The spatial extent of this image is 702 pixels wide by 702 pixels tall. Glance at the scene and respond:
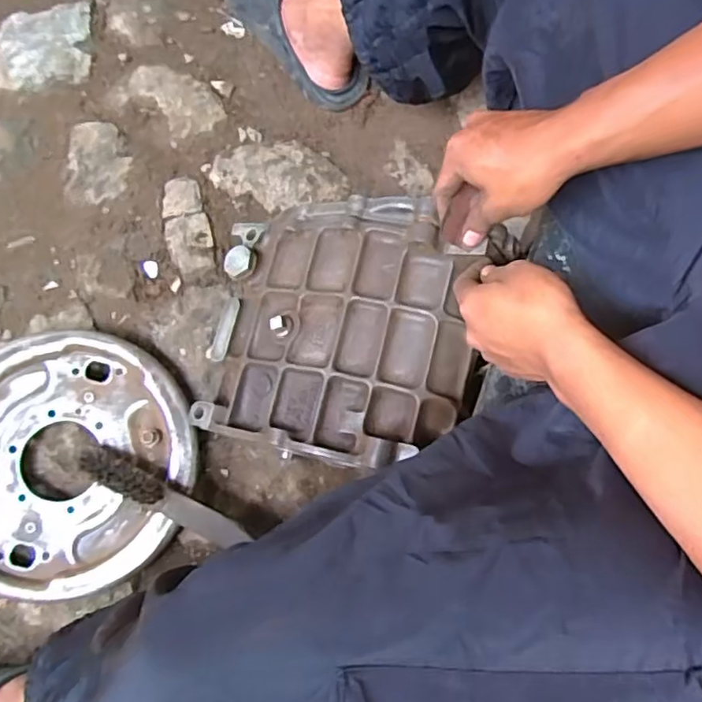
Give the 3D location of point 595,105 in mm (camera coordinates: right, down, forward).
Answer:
(162, -162, 397)

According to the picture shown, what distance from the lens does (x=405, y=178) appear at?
0.818 m

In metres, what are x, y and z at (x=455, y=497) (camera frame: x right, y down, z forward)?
(0.060, 0.083, 0.333)

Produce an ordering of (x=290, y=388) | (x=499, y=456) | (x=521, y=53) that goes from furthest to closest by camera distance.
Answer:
(x=290, y=388) → (x=521, y=53) → (x=499, y=456)

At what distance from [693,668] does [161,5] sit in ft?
3.242

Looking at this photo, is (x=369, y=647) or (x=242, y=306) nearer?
(x=369, y=647)

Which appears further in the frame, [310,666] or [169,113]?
[169,113]

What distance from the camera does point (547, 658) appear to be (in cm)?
26.9

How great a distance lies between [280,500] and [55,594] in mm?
258

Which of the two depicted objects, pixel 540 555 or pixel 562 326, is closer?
pixel 540 555

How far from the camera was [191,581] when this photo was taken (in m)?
0.287

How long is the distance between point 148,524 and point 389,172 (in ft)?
1.771

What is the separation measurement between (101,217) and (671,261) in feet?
2.271

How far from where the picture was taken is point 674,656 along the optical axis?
0.282 metres

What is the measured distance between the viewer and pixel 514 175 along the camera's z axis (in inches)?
17.19

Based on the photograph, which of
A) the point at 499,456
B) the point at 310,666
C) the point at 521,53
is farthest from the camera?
the point at 521,53

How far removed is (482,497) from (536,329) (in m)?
0.130

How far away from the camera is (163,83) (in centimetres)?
85.7

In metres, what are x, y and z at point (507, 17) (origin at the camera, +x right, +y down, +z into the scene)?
(0.119, -0.251, 0.459)

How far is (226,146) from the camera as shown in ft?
2.759

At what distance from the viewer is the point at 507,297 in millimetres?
423

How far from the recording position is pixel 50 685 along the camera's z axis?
1.357 feet

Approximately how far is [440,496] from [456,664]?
0.296 feet
